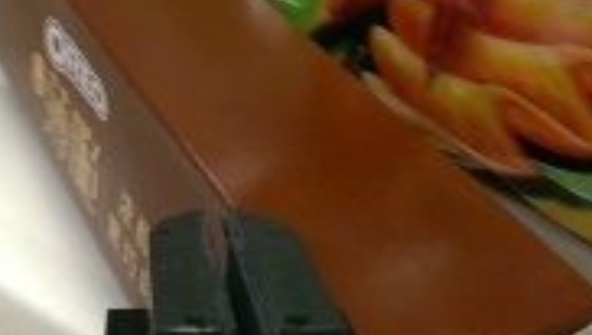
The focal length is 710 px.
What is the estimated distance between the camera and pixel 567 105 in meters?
0.167

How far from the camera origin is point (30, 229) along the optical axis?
0.193m

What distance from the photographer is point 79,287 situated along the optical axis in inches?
7.17

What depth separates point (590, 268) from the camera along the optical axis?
0.651 ft

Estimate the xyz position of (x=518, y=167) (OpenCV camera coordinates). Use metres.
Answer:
(0.051, 0.001, 0.182)

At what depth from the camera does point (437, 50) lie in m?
0.178

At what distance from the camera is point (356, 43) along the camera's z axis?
19.2 centimetres

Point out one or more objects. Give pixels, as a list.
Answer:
- brown box (248, 141)

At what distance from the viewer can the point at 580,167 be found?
6.76 inches

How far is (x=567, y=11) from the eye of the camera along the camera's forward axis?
0.160m

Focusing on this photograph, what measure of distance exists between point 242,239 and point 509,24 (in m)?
0.100

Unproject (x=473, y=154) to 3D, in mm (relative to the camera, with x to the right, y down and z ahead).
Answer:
(42, -3, 187)
